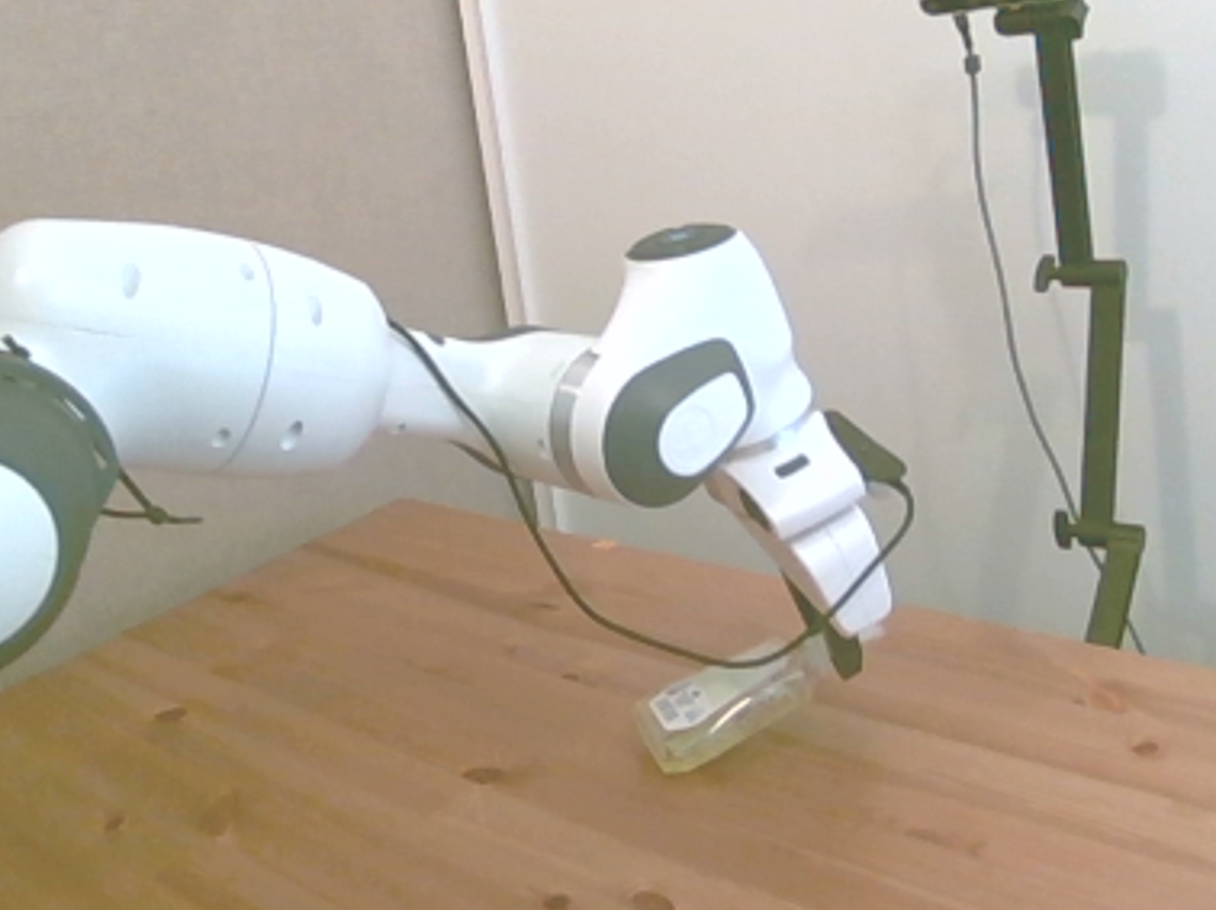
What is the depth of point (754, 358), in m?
0.753
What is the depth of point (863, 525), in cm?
75.8
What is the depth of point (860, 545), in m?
0.756
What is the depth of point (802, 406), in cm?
78.3
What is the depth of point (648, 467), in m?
0.698
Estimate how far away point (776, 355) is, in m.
0.762
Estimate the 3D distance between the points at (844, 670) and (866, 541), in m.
0.166
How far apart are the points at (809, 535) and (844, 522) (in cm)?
2.3
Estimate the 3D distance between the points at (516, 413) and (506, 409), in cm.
1.0
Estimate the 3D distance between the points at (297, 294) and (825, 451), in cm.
35.9
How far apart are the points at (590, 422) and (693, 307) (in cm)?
9.1
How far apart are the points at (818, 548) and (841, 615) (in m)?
0.045
